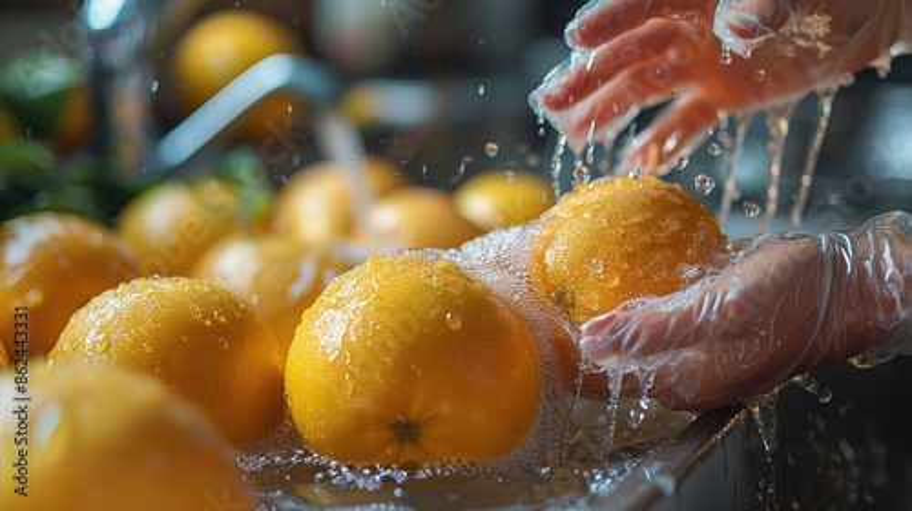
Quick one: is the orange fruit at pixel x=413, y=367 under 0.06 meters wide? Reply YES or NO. NO
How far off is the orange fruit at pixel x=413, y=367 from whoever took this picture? The depth is 592 millimeters.
